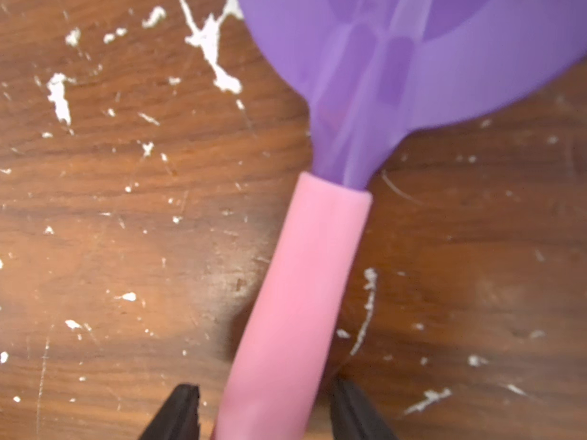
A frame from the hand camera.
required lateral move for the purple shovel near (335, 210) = right
